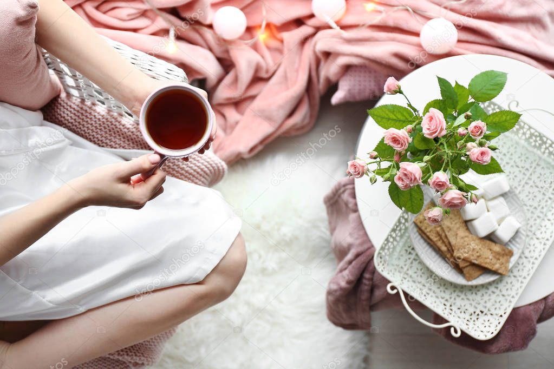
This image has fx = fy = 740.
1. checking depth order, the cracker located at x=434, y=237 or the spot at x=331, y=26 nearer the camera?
cracker located at x=434, y=237
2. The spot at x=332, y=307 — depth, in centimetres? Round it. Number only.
135
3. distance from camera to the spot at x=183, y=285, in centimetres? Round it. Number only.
117
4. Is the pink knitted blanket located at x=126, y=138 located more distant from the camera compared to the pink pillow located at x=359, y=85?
no
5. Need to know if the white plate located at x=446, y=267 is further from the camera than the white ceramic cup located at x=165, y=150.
yes
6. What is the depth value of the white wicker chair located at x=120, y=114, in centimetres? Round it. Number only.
118
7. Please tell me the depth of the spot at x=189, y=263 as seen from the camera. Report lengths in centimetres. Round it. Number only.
115
